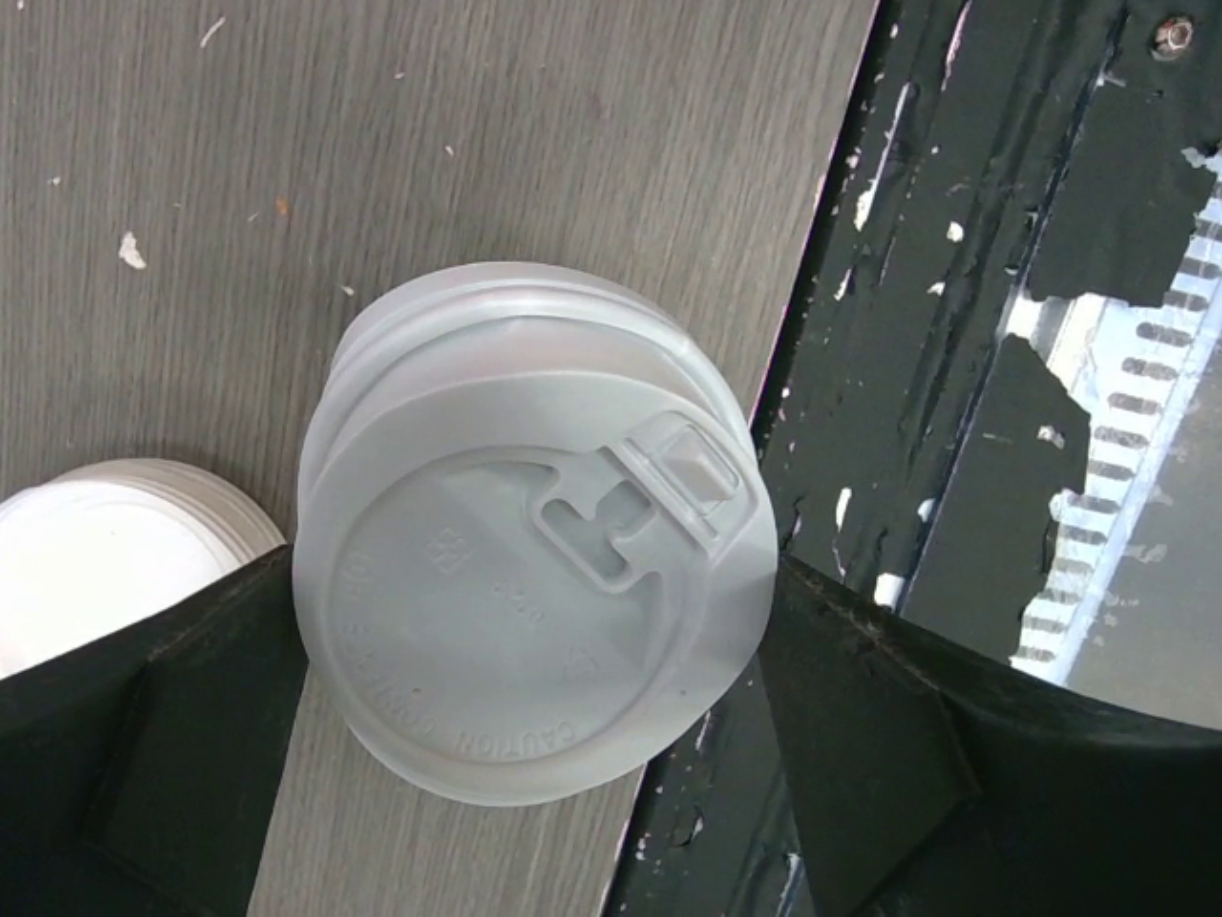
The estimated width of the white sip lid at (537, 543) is 7 cm.
